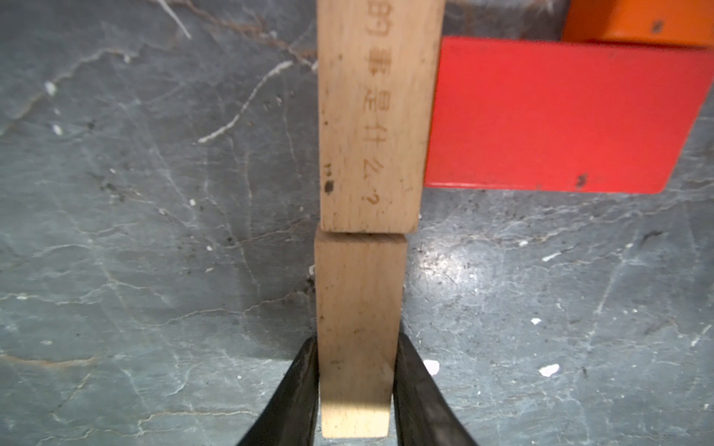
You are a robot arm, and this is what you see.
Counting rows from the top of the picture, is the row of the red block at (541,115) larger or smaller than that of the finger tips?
smaller
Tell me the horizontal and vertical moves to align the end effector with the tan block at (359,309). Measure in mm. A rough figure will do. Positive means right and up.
[1, 32]
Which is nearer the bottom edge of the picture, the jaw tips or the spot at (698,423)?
the spot at (698,423)
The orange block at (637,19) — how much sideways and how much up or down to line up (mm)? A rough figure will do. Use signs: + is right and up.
[55, 98]
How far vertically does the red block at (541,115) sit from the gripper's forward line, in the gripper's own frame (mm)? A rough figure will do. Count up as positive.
81
